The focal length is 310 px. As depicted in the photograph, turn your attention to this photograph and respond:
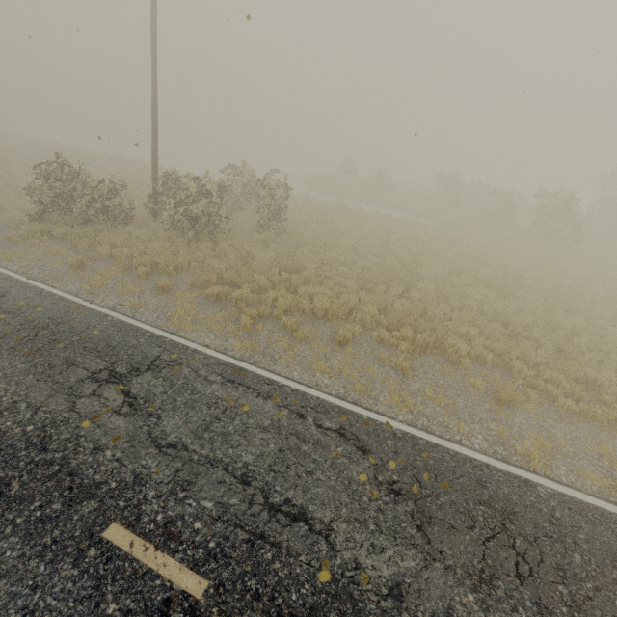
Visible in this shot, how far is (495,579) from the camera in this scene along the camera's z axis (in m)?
4.00

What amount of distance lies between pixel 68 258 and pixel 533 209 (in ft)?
85.2

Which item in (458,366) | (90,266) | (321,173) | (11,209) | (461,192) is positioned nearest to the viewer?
(458,366)

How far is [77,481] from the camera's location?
4406 millimetres

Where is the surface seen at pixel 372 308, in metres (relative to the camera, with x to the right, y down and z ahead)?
(2.03, -0.02, 9.77)

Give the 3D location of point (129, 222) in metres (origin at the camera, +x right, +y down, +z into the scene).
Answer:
(-8.09, -3.90, 13.95)

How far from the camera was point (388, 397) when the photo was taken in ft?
22.9

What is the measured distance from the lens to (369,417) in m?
6.19

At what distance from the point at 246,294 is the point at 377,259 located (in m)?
7.12

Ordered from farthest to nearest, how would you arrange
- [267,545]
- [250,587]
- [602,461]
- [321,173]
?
[321,173] > [602,461] > [267,545] > [250,587]

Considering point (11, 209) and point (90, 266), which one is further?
point (11, 209)

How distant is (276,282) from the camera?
1122 centimetres

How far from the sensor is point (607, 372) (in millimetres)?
8508

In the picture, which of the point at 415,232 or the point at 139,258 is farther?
the point at 415,232

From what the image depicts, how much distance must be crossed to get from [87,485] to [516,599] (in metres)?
5.86

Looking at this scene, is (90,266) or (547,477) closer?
(547,477)

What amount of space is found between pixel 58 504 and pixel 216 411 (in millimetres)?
2428

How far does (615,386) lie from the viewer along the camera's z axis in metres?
8.20

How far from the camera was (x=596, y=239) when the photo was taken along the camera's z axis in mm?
23406

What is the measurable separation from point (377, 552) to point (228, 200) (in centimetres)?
1729

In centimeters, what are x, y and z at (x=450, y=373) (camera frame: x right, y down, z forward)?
(365, 167, 792)
